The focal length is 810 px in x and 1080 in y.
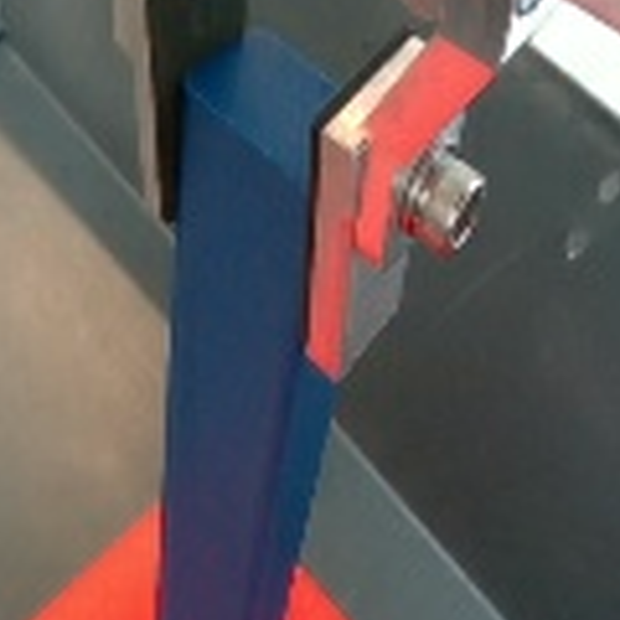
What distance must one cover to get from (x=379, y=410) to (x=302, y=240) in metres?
0.243

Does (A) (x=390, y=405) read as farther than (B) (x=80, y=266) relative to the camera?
No

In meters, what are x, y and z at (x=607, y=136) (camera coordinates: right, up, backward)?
(0.104, 0.045, -0.303)

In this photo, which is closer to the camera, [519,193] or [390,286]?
[390,286]

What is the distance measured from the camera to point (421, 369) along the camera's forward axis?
357 millimetres

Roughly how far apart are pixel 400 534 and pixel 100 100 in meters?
0.234

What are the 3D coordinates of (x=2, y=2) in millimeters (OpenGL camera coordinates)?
(-181, 136, -470)

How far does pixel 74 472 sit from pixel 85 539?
0.026 metres

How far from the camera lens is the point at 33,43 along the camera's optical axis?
46.1cm

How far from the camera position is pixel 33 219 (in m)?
0.404

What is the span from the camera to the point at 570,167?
31.0cm

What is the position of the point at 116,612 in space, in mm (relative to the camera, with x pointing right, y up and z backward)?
(-63, -74, -254)

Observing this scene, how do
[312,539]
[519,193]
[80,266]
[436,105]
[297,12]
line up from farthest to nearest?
[80,266] > [297,12] > [312,539] > [519,193] > [436,105]

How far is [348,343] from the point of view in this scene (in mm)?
138

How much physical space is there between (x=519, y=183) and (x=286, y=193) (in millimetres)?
207

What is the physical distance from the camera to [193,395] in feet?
0.572

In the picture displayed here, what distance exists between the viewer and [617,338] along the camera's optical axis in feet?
1.018

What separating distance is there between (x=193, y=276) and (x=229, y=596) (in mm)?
72

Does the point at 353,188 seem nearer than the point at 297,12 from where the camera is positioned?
Yes

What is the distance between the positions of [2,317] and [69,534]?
9.5 centimetres

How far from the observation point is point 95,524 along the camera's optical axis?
323 millimetres

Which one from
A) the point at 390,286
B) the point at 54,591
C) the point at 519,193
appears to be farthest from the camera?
the point at 519,193

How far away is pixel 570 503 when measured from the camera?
1.079ft
